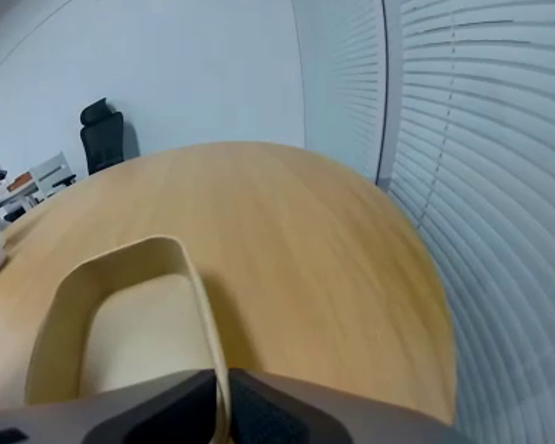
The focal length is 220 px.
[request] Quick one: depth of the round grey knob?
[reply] Round grey knob not visible.
